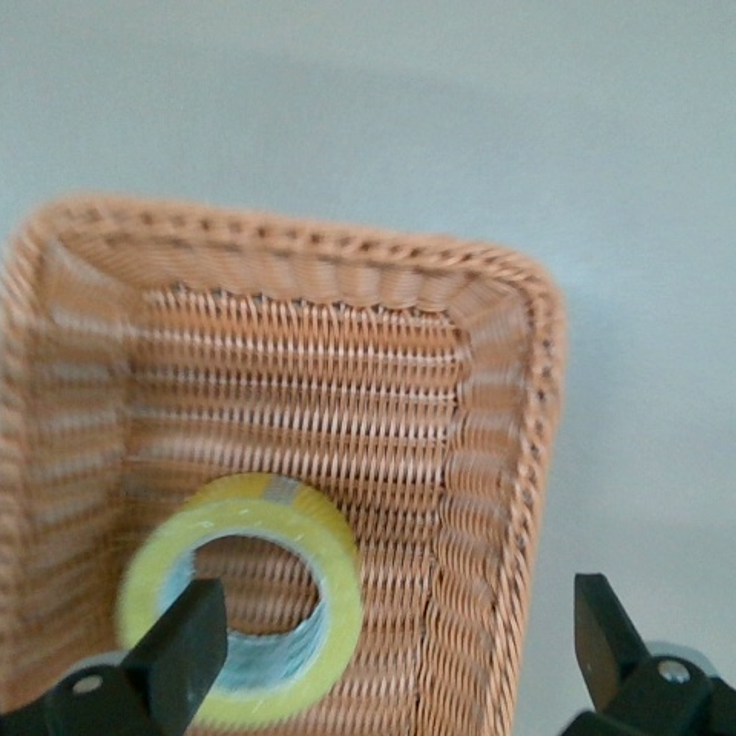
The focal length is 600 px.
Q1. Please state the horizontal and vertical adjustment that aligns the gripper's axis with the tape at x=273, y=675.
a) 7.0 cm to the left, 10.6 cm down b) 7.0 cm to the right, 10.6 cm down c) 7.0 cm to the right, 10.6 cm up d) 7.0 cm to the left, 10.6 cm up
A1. a

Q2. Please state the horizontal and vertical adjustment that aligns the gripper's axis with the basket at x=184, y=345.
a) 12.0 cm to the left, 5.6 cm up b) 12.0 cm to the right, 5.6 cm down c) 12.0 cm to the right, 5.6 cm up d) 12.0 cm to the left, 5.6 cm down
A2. a

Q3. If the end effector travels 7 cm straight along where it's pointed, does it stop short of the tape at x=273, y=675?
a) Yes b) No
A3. a

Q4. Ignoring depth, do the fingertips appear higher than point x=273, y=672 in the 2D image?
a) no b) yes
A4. b

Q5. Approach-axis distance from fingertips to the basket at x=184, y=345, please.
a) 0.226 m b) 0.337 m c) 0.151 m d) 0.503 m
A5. c

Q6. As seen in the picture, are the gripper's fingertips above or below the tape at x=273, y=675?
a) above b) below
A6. a

